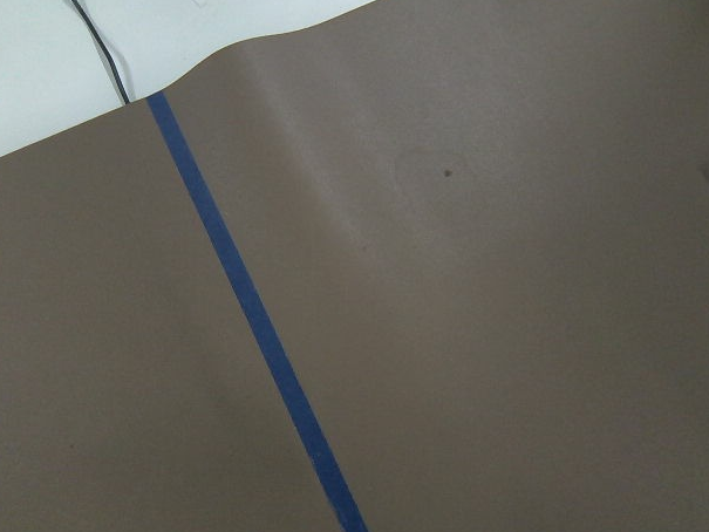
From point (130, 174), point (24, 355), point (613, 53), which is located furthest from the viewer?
point (613, 53)

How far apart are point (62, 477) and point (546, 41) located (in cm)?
33.5

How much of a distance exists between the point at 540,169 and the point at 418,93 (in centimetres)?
7.8

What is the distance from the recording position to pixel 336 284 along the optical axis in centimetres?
26.9

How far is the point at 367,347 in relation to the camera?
0.850 ft

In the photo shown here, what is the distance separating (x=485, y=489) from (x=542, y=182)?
15.5 cm

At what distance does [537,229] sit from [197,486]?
0.203 metres

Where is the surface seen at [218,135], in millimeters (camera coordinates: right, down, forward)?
(-73, -70, 293)

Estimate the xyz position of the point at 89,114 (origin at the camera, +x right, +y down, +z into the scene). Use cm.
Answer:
(-20.0, -11.5, 41.4)

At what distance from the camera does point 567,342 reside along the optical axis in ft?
0.848

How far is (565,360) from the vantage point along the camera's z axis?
0.256 m

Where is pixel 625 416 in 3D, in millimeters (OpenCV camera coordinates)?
(124, 69, 248)

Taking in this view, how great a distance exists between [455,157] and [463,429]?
0.139 meters

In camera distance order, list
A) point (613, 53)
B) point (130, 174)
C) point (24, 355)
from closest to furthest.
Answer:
point (24, 355) < point (130, 174) < point (613, 53)

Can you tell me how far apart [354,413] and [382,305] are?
5.3 centimetres

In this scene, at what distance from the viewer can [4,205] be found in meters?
0.282

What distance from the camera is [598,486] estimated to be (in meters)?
0.239

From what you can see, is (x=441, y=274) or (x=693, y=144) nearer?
(x=441, y=274)

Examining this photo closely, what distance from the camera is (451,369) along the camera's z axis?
0.839ft

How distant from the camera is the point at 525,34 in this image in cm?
31.3

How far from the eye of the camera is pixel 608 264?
270 mm

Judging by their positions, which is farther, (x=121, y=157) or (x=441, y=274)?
(x=121, y=157)

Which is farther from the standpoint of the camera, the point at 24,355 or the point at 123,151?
the point at 123,151
